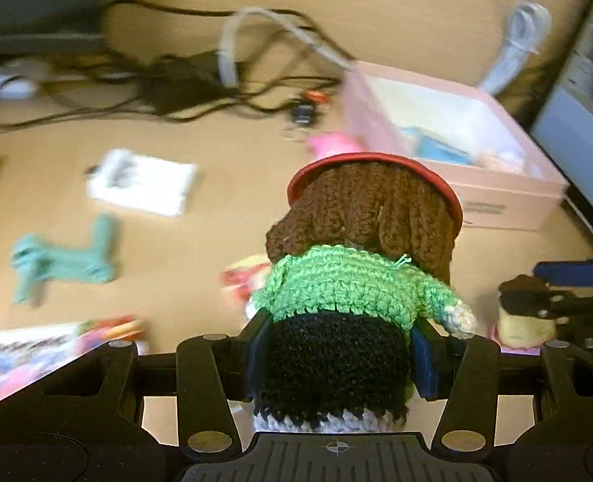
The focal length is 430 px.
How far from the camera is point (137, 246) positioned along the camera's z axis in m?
0.28

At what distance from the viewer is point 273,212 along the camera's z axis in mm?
335

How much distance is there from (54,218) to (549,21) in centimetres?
57.1

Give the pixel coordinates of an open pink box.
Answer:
(456, 155)

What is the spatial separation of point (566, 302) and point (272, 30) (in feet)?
1.33

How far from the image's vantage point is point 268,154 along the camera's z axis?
391 millimetres

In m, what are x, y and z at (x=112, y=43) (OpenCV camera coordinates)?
(-0.209, -0.214, 0.410)

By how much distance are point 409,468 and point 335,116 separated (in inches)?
17.62

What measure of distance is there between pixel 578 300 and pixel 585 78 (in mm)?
432

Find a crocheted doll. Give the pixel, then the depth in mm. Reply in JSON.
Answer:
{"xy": [358, 281], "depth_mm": 115}

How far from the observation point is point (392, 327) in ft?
0.35

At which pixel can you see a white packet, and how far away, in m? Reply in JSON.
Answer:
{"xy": [142, 181], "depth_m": 0.308}

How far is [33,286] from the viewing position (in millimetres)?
235

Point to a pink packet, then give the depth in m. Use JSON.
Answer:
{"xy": [12, 359], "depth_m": 0.180}

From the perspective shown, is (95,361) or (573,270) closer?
(95,361)

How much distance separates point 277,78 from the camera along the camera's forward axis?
48.5cm

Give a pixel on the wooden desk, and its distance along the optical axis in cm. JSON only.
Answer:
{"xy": [231, 247], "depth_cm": 30.1}

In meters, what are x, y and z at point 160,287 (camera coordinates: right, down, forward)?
(-0.087, 0.030, 0.262)

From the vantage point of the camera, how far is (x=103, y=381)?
0.07 meters

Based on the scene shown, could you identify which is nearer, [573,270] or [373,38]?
[573,270]

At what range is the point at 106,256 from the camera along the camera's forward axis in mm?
252

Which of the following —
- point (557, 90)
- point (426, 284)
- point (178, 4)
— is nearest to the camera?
point (426, 284)
